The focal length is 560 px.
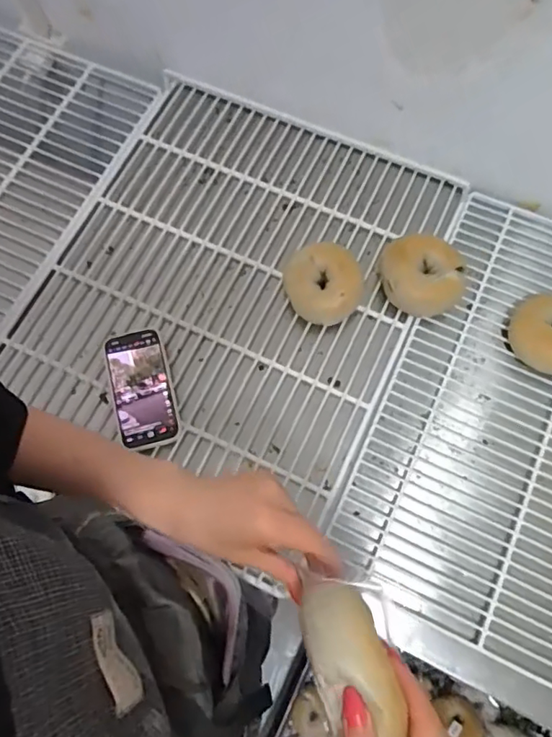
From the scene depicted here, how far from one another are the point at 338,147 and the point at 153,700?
28.71 inches

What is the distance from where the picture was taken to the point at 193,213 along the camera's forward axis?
789mm

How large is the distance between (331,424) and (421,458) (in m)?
0.12

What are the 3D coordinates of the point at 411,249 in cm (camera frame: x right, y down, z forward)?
(17.6, -15.5, 73.7)

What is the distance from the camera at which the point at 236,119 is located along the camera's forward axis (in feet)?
2.78

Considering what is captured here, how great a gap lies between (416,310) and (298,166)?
0.28m

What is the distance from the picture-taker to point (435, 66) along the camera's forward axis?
0.66 m

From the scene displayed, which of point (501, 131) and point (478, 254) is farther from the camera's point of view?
point (478, 254)

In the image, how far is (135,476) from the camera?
39.1 centimetres

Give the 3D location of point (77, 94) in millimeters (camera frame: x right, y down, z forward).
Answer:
(-295, -406, 838)

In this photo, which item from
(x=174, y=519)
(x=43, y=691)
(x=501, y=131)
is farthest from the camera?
(x=501, y=131)

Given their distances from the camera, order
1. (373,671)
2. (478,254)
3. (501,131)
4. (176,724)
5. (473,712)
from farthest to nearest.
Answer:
(473,712) → (478,254) → (501,131) → (176,724) → (373,671)

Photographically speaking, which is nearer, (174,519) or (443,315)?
(174,519)

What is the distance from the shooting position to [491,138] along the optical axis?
27.51 inches

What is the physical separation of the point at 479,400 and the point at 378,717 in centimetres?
47.3

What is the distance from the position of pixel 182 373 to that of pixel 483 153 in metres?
0.48

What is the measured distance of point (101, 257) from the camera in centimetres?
77.1

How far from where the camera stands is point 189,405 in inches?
27.94

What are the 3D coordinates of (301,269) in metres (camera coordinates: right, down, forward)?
(0.033, -0.128, 0.729)

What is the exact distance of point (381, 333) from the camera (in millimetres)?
744

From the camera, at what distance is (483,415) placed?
706mm

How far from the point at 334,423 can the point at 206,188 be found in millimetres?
384

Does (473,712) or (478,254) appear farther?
(473,712)
